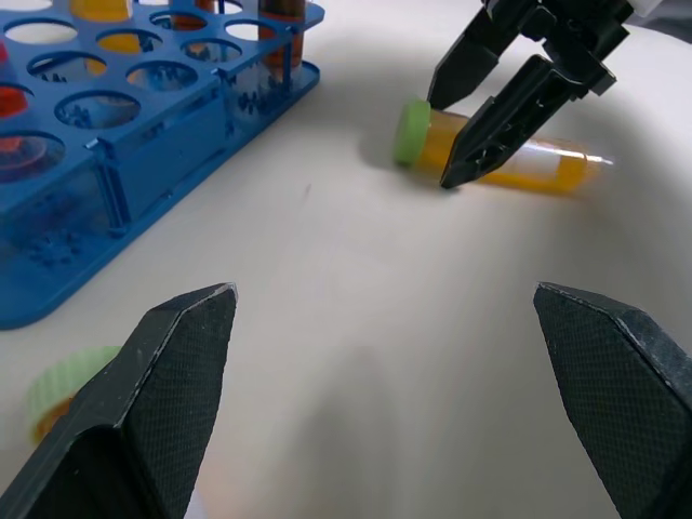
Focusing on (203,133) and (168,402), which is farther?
(203,133)

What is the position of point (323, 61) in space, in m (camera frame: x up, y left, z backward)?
(0.145, 0.015, -0.309)

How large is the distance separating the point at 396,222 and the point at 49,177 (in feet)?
0.441

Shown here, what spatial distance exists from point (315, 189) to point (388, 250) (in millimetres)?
51

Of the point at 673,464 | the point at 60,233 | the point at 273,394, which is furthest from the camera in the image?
the point at 60,233

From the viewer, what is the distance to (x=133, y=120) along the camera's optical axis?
156mm

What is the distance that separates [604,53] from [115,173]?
0.209m

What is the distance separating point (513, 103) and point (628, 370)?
154 mm

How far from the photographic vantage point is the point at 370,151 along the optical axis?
9.39 inches

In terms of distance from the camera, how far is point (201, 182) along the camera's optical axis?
20.4 cm

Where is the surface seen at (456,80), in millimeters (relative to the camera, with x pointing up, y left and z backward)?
(105, -65, -247)

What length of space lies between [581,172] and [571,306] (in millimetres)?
172

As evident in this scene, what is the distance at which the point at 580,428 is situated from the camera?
82 millimetres

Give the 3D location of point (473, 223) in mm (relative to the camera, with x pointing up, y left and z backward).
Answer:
(18, -62, -206)

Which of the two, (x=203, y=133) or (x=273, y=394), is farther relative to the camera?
(x=203, y=133)

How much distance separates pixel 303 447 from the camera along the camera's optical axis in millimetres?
125

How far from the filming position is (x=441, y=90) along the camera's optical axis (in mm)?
253

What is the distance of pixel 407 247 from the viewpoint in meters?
0.189

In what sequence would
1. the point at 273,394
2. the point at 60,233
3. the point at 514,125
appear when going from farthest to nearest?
1. the point at 514,125
2. the point at 60,233
3. the point at 273,394

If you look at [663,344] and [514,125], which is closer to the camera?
[663,344]

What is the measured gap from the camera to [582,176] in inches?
9.02

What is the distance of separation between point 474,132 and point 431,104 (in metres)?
0.065

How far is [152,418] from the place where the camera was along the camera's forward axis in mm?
62
